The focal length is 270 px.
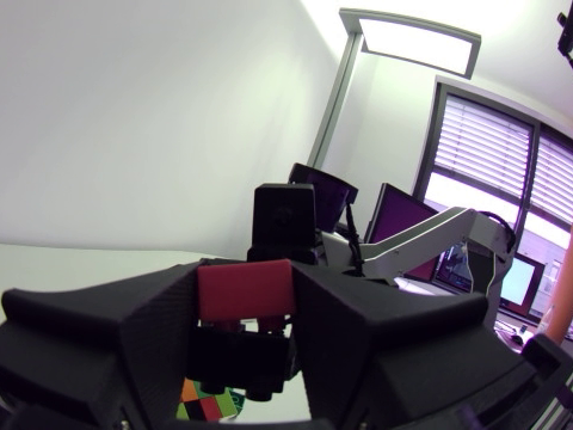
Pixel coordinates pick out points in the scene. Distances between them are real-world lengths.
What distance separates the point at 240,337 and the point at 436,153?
2.464 metres

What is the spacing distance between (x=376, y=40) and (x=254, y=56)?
60.2 cm

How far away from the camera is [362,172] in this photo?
224.2cm

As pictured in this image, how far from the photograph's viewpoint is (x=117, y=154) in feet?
1.958

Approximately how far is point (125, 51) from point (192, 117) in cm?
30.6

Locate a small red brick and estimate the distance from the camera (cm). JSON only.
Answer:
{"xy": [245, 293], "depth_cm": 8.3}

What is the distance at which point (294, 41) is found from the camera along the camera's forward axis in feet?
3.428

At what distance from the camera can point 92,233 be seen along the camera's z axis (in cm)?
60.2

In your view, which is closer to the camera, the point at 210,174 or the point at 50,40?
the point at 50,40

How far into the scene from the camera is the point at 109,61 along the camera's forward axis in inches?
18.53

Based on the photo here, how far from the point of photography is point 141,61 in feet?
1.791

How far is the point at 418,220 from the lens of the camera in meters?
1.383

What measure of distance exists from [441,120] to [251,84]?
75.28 inches

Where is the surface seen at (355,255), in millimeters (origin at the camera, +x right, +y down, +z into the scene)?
(71, 41, 271)

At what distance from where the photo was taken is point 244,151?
102.7 cm

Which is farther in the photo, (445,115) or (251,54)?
(445,115)

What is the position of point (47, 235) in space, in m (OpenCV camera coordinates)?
(-0.589, 0.067, 0.480)
